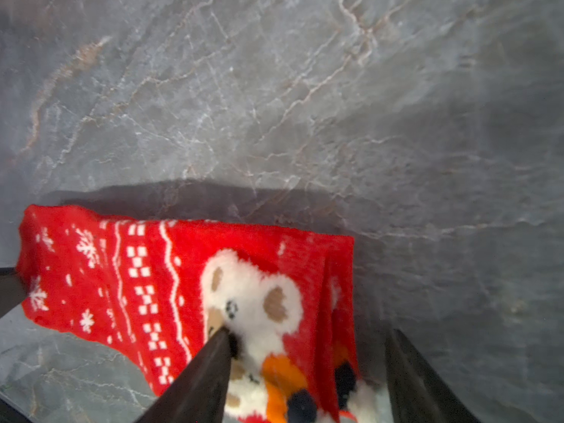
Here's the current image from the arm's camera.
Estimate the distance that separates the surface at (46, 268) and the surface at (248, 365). 0.180 m.
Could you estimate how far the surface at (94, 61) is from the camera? 0.150 m.
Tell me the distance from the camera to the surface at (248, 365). 0.096 m.
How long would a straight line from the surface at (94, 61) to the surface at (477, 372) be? 0.224 m.
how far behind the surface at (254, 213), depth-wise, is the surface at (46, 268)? 0.079 m.
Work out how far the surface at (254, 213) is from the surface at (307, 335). 0.053 m.
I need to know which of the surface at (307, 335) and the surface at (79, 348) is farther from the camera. The surface at (79, 348).
